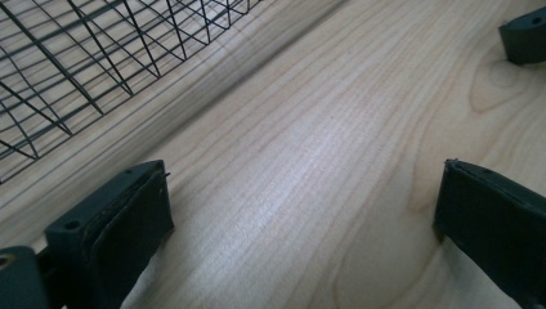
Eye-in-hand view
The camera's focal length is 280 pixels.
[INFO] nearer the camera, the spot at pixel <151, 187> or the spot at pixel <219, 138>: spot at pixel <151, 187>
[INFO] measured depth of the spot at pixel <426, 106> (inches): 5
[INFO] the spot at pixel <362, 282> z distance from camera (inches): 3
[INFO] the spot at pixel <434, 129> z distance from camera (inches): 4
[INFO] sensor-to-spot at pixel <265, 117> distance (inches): 5
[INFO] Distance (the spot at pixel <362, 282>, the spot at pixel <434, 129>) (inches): 3
